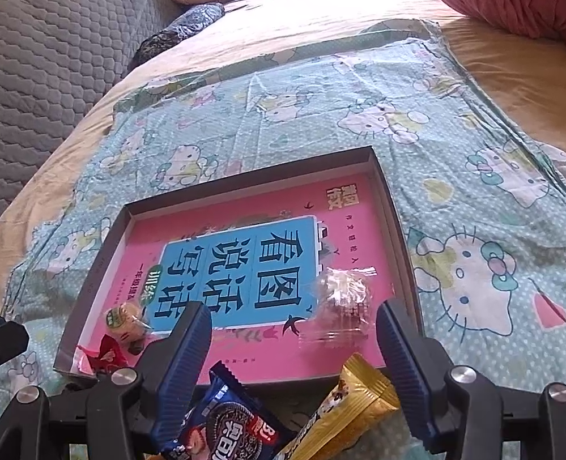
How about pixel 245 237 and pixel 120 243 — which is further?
pixel 120 243

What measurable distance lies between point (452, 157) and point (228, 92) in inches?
17.14

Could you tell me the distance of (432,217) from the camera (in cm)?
29.1

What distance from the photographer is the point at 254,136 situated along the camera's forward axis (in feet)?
1.565

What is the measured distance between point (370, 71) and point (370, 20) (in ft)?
0.988

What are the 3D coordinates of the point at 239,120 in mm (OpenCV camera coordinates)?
(-69, -170, 523)

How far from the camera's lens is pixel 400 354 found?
0.093 metres

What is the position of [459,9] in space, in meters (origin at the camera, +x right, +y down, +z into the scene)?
(0.401, -0.502, 0.603)

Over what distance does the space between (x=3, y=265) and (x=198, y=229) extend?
1.273ft

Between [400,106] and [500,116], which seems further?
[400,106]

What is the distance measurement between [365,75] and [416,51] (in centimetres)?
12.5

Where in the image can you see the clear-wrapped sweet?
(337, 303)

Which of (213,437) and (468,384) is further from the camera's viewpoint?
(213,437)

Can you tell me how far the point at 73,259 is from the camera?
1.288 feet

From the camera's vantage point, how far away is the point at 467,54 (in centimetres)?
48.8

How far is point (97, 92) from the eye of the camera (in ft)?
3.091

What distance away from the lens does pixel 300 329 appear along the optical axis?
0.252 metres

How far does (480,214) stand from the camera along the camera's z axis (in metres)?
0.280
